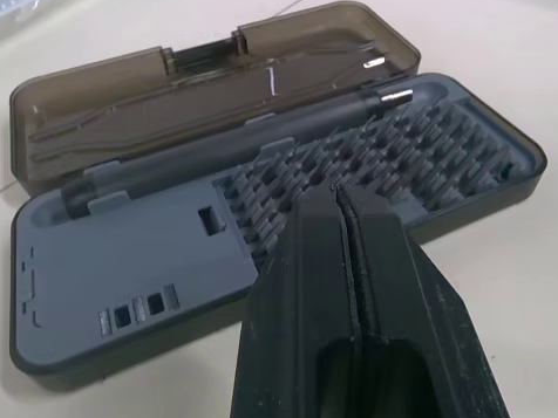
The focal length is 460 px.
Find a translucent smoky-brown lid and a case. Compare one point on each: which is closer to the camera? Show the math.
Translucent smoky-brown lid: at (130, 105), depth: about 24.8 cm
Case: at (164, 162), depth: about 19.5 cm
Compare the depths: 19.5 < 24.8
Closer: case
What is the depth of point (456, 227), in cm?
18.2
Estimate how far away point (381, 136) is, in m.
0.20
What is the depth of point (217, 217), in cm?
17.9
